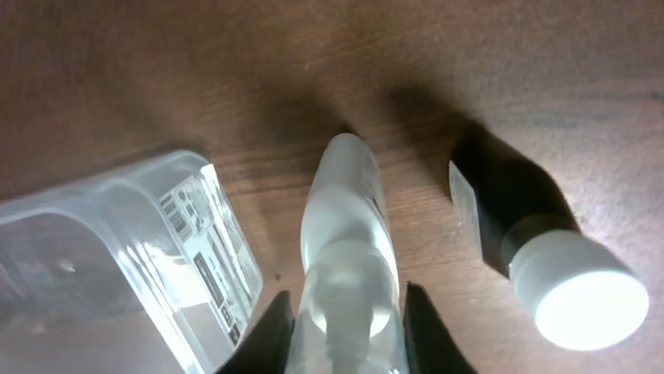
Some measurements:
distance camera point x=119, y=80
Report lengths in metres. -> roughly 0.199 m
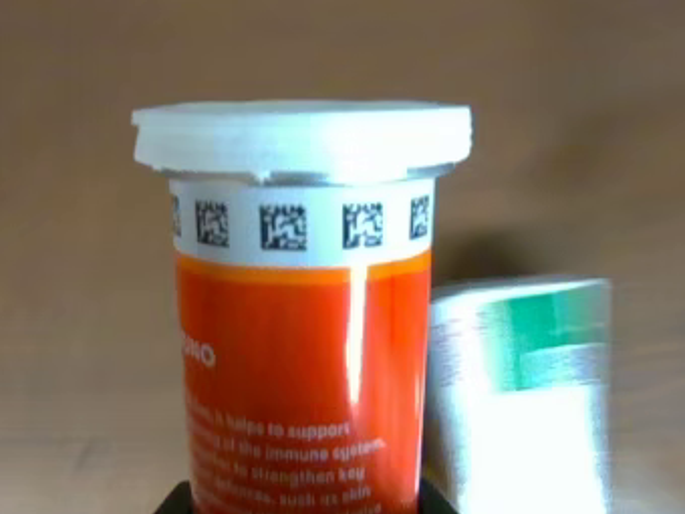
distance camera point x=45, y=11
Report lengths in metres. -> roughly 0.245 m
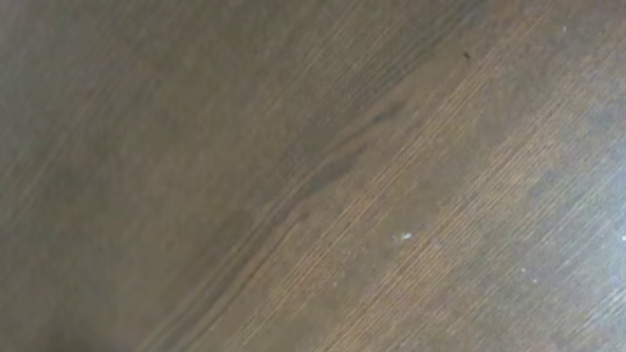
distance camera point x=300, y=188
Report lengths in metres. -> roughly 0.396 m
